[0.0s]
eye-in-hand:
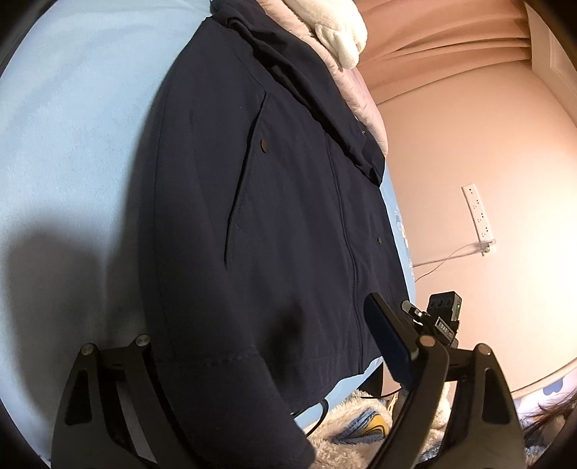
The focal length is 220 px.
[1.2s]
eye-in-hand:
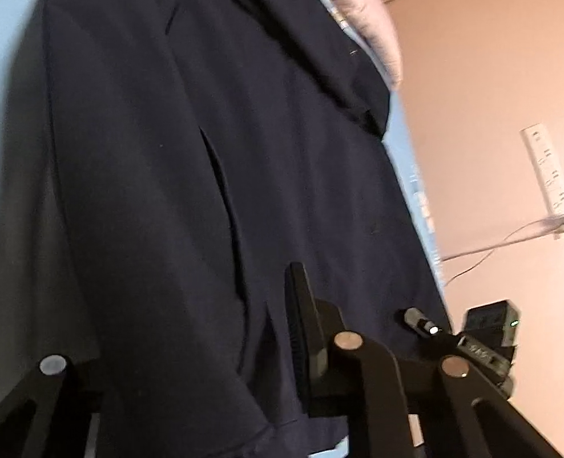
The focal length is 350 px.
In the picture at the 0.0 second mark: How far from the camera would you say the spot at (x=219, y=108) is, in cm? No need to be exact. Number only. 15
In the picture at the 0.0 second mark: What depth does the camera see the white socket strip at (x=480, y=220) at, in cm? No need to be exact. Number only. 87
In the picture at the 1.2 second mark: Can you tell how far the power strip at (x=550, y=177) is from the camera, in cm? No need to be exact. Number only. 95
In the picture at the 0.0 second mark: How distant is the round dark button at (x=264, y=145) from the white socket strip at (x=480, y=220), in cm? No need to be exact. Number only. 125
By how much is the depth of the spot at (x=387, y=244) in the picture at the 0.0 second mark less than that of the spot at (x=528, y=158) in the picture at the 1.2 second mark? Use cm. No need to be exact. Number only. 57
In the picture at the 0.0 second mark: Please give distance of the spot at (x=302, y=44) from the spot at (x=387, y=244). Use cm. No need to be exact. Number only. 41
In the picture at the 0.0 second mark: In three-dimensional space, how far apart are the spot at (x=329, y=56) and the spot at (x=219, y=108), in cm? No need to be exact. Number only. 62
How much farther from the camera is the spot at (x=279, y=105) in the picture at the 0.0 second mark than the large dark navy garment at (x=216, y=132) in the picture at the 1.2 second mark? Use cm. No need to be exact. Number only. 4
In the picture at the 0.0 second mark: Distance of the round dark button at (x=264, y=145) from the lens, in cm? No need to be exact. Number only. 19
